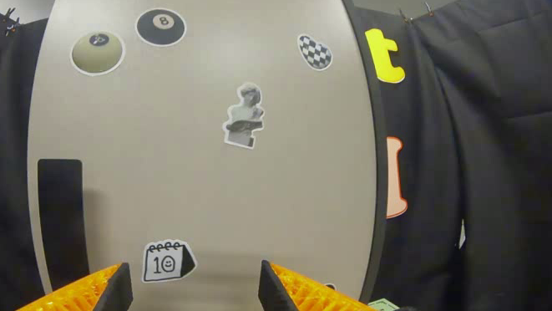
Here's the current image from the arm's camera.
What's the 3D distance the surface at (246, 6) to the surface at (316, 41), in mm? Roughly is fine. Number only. 84
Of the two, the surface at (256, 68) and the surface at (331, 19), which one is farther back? surface at (331, 19)
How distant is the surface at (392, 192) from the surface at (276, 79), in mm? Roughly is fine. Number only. 723
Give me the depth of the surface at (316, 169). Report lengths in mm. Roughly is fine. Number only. 244
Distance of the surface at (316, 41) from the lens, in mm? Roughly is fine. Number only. 263
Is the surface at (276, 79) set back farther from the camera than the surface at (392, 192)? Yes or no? No
